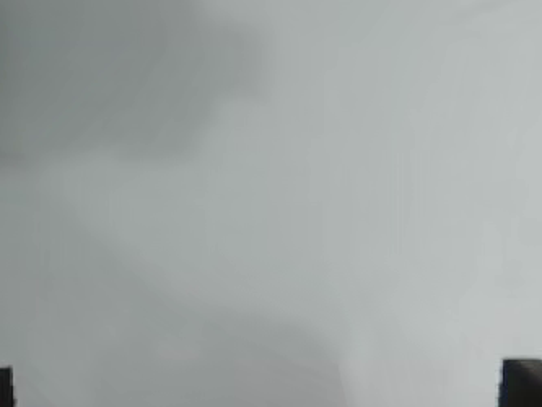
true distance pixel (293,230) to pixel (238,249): 21 millimetres
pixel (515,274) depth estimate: 308 millimetres
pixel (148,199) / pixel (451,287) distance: 115 millimetres
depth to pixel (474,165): 297 millimetres
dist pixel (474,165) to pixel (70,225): 145 millimetres
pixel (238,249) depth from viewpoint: 303 millimetres
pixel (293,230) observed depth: 302 millimetres
